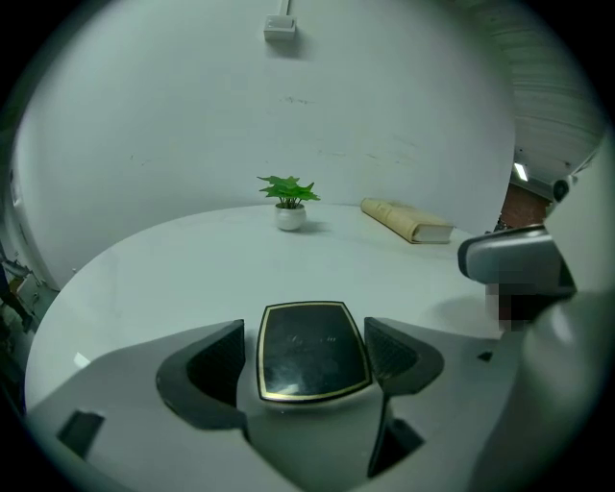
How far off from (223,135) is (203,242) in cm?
34.1

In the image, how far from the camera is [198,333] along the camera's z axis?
6.5cm

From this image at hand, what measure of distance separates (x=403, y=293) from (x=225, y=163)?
1.715ft

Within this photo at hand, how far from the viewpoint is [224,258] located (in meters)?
0.190

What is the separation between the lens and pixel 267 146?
0.368 metres

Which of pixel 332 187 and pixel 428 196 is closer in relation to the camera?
pixel 332 187

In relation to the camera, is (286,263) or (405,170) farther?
(405,170)

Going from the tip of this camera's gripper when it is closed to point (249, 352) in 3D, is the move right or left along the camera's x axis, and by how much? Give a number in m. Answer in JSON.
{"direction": "left", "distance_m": 0.051}

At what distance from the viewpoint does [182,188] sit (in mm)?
375

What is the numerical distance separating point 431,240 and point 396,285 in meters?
0.214

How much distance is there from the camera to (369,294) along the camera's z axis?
0.146 meters

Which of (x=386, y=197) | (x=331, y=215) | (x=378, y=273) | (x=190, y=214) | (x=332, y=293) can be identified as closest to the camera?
(x=332, y=293)

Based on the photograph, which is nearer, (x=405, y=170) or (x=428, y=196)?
(x=405, y=170)

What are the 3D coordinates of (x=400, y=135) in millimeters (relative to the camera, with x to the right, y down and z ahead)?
(336, -407, 388)

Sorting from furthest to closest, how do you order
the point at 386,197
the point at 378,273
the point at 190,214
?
the point at 386,197, the point at 190,214, the point at 378,273

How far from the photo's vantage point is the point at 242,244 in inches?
8.81

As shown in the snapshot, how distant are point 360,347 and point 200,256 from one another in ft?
0.758

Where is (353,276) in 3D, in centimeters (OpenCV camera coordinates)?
(5.7, 3.5, 17.2)

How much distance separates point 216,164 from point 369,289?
50.6 cm

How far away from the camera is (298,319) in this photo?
101 millimetres

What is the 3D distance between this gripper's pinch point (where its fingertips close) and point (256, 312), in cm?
5.5

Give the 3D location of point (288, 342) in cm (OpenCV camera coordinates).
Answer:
(-1.2, 6.5, 8.9)

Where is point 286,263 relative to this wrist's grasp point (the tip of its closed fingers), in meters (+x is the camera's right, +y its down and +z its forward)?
(-0.034, -0.033, 0.078)

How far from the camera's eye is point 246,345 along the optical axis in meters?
0.096

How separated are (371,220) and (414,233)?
13.1 centimetres

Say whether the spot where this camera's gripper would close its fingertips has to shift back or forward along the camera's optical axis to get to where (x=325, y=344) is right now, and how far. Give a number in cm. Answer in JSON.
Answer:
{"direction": "back", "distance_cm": 2.1}

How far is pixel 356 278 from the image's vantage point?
168mm
